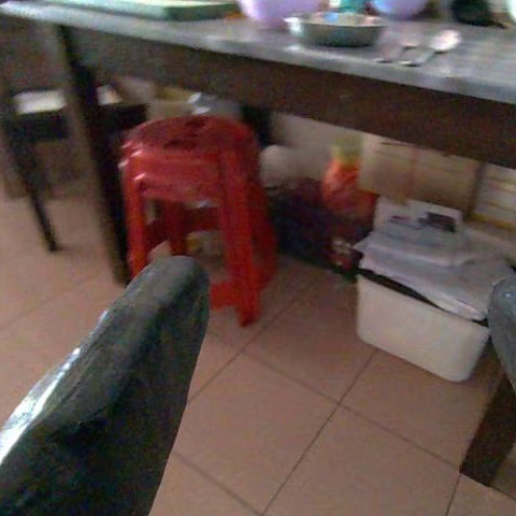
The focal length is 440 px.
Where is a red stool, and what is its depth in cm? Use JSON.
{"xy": [192, 188], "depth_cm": 93.0}
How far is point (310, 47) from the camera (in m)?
0.588
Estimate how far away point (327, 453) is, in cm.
87.3
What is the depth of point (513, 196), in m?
1.048
